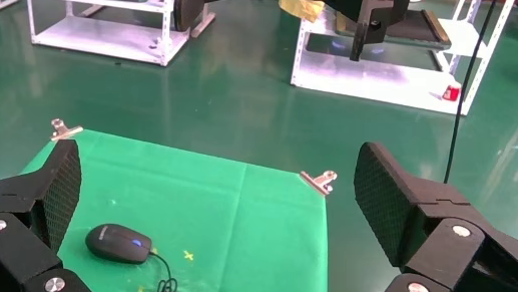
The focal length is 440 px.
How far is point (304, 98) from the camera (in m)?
2.667
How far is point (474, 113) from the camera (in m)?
2.634
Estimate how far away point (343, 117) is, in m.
2.508
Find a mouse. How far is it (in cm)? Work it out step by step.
Position in the image: (120, 245)
Edge pixels: (87, 235), (149, 252)
Size in pixels = √((149 − 87)² + (252 − 235)²) = 64 px
Real size ≈ 10.7 cm
Distance from the camera = focal length × real size / size in pixels = 440 × 10.7 / 64 = 73.6 cm
